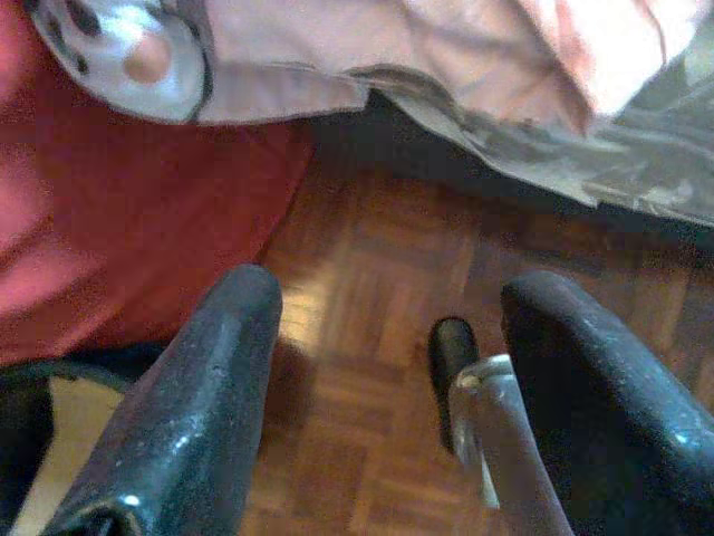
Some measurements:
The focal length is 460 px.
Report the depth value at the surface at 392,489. about 26.3 in
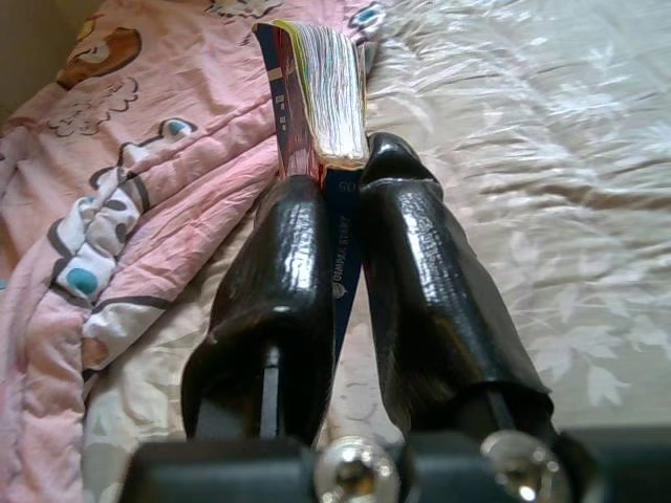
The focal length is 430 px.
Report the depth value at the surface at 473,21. about 27.3 in
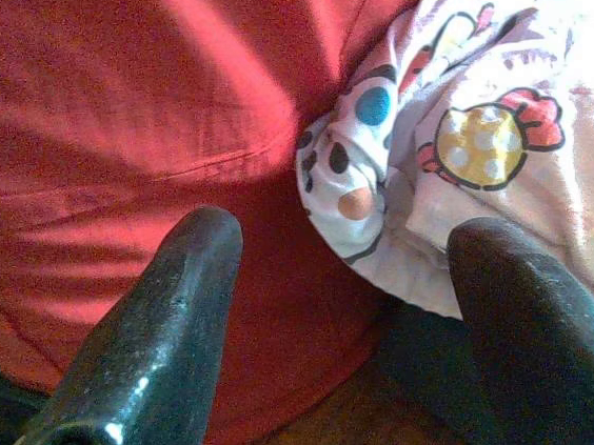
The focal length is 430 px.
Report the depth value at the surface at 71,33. about 5.5 in
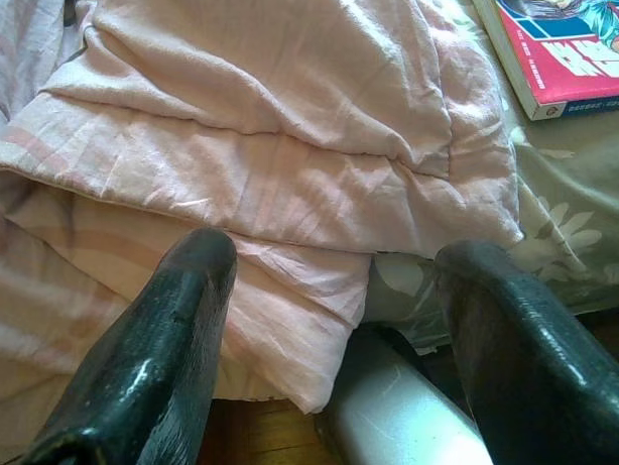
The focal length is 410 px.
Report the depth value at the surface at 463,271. about 3.3 in
